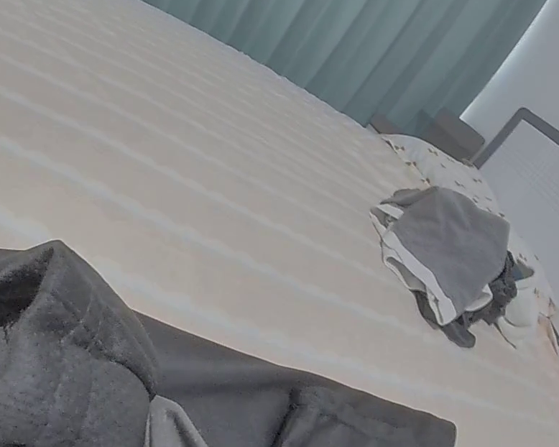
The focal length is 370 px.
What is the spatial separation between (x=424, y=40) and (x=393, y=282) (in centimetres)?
144.3

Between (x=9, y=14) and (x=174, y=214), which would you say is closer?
(x=174, y=214)

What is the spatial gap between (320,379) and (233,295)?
0.094 meters

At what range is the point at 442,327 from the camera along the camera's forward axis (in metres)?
0.524

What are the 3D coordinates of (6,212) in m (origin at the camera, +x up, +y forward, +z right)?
(0.007, 0.199, -0.176)

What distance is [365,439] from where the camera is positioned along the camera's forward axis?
263 mm

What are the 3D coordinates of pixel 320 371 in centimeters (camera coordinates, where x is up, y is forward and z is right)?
(-11.7, 30.0, 3.7)

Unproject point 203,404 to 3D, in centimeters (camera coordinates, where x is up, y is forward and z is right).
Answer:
(-10.3, 19.8, -3.7)

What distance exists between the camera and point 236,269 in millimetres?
322

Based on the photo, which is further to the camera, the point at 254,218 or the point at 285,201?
the point at 285,201

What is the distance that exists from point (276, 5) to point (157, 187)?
138.0 centimetres

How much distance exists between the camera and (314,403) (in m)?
0.247

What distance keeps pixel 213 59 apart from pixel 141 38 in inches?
9.22

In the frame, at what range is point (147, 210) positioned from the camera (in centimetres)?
30.0

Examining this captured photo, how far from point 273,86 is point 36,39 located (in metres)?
0.700

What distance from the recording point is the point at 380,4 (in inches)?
57.75

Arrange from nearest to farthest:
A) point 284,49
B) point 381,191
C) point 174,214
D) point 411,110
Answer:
point 174,214 → point 381,191 → point 284,49 → point 411,110

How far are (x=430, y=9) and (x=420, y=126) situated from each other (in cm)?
53.2

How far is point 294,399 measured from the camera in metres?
0.245

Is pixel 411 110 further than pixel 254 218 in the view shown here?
Yes

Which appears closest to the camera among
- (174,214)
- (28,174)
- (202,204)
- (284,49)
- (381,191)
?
(28,174)

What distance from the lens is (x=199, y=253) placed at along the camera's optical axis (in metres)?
0.305

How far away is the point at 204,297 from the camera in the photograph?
272 mm
